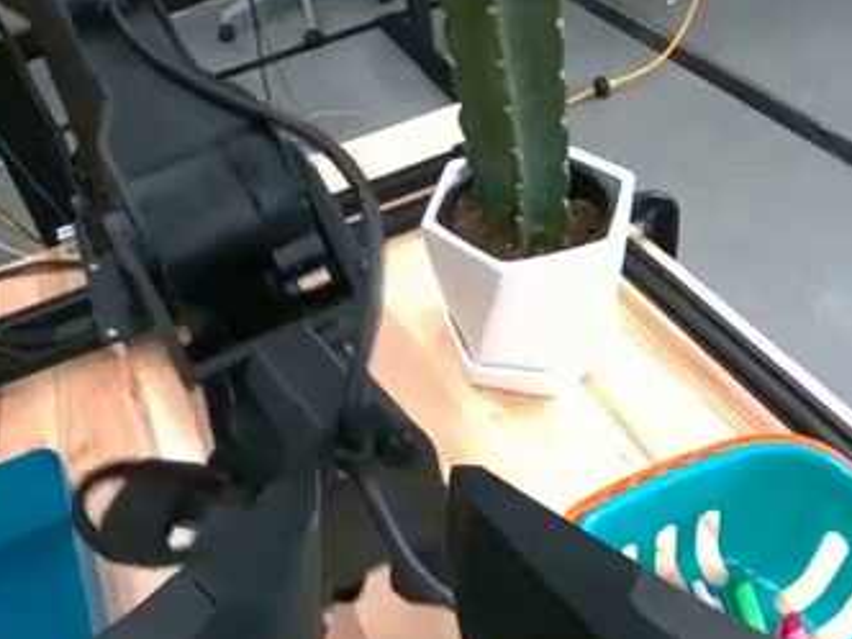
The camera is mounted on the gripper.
[request] In the wrist camera's image, what's the vertical gap between the basket at 755,511 and the gripper's pointing direction? Report lengths in inches. Leave out the unit. Count down as positive.
[reply] +7.5
[request] Should you shift left or right to be lined up with the basket at 755,511?
[reply] right
[request] Question for the scene: gripper goes 23 inches ahead in its facing direction — is the basket at 755,511 still beyond it? (yes/no)
[reply] No
